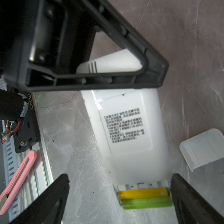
Which direction along each gripper axis, and how far, to get the fingertips on the yellow battery located at x=142, y=192 (meters)? Answer in a sentence.
Reaching the yellow battery located at x=142, y=192 means the fingers travel 0.02m right, 0.02m down and 0.00m forward.
